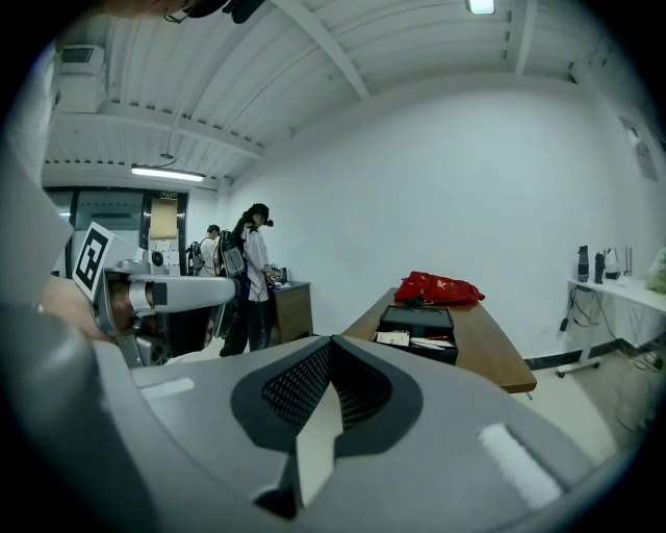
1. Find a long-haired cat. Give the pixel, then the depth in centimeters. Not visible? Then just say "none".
none
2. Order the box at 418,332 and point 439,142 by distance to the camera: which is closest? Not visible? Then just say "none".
the box at 418,332
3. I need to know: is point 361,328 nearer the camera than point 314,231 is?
yes
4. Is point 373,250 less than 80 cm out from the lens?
no
